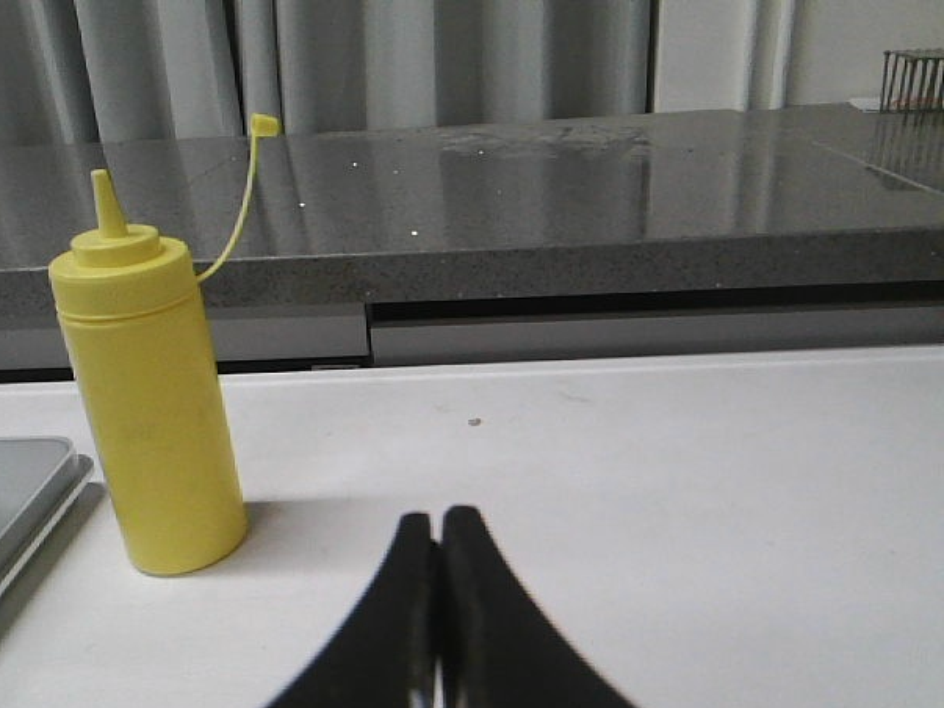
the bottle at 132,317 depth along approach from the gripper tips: 8.8 inches
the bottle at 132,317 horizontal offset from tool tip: Left: 5.4 inches
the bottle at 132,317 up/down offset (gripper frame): Down: 1.2 inches
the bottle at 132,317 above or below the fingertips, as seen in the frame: Above
